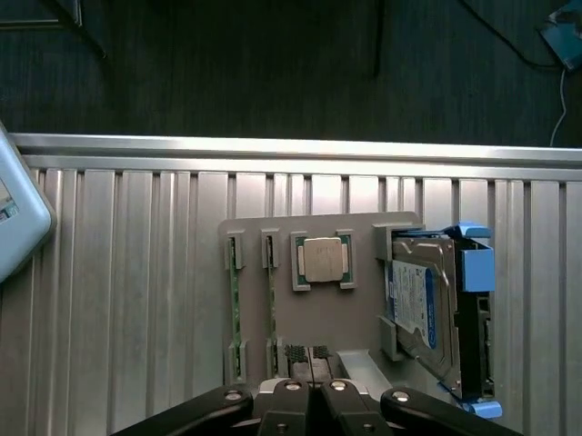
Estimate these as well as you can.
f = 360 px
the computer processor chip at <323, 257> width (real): 39 millimetres
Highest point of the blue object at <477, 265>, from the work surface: 163 millimetres
